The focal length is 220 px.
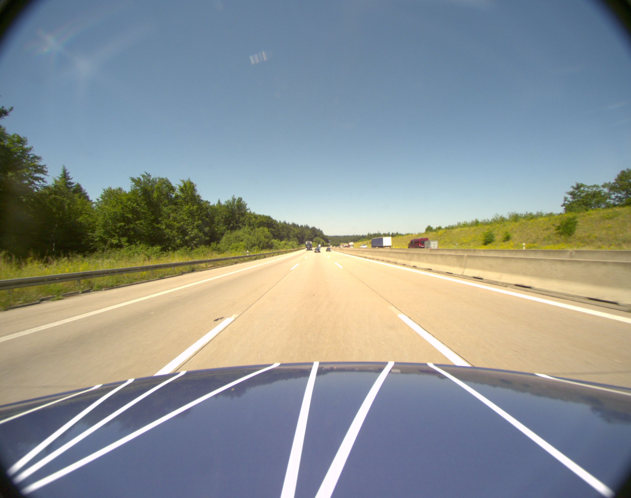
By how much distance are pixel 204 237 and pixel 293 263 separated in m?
34.4

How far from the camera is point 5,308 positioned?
644cm

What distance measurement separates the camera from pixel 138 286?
10.9 meters

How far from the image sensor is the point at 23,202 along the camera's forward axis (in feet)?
97.1

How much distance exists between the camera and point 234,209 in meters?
73.0

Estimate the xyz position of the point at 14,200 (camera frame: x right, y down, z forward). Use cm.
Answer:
(-3276, -550, 2401)

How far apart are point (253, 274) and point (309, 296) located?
318 inches

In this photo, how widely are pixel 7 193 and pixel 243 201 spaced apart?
173ft

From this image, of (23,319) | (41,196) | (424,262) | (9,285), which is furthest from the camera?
(41,196)

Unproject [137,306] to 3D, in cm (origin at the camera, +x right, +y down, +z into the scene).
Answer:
(-557, 172, 689)

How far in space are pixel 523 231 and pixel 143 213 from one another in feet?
207

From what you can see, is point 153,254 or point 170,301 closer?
point 170,301

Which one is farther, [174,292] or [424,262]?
[424,262]

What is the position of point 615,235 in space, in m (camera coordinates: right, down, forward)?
(33.03, -1.83, 24.54)

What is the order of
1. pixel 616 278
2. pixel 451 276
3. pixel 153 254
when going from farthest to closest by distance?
pixel 153 254 → pixel 451 276 → pixel 616 278

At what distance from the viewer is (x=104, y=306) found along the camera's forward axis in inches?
277

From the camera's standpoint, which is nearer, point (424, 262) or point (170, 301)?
point (170, 301)

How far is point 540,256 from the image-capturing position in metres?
10.9

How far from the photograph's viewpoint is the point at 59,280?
8.04m

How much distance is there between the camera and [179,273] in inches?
566

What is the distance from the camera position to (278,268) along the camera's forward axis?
18.3 meters

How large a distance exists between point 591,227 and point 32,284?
49117 millimetres

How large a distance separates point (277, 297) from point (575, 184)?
3146 inches
